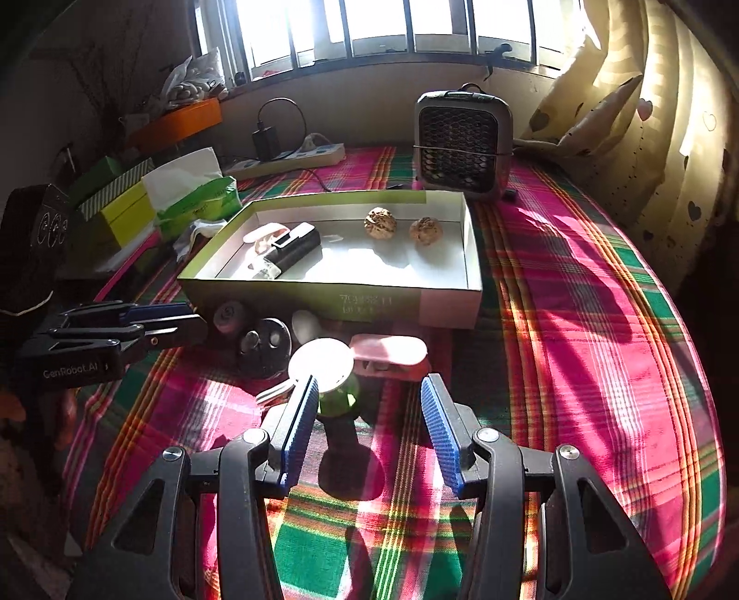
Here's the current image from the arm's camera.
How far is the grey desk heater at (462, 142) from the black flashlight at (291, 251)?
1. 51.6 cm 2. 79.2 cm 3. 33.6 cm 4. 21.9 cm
4.
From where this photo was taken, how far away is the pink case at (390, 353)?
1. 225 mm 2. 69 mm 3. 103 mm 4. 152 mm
4.
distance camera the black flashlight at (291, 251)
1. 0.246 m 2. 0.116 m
1.
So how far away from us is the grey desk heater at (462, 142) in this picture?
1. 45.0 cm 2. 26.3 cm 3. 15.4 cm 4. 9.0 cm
2.
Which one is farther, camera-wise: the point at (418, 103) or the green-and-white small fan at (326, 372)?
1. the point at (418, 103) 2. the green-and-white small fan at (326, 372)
1.
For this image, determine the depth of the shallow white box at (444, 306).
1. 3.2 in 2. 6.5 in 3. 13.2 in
2.
